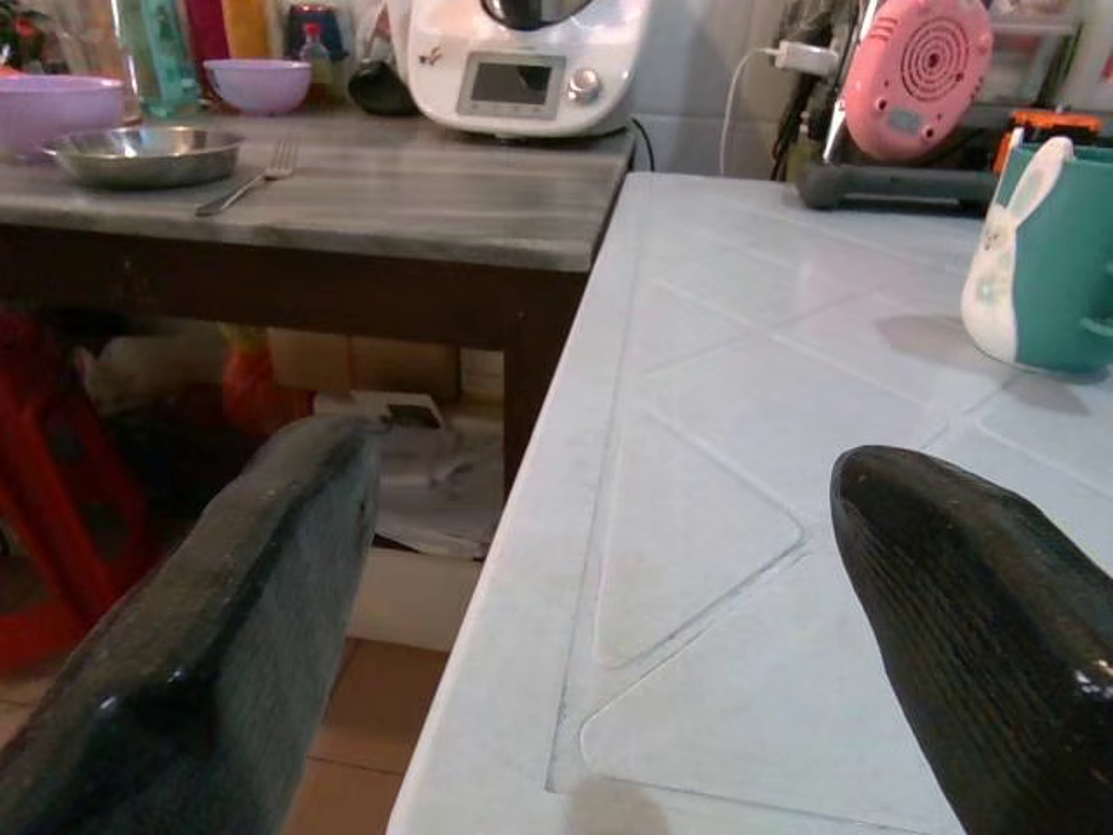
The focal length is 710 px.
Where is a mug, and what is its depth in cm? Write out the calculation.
Position in the image: (1044, 261)
Edges: (1036, 143), (1036, 367)
Apparent size = 367 - 143 = 224 px
True size ≈ 9.9 cm
Depth = focal length * true size / apparent size = 710 * 9.9 / 224 = 31.4 cm
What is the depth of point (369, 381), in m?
1.056
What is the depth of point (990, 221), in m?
0.330
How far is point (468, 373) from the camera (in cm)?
104.2
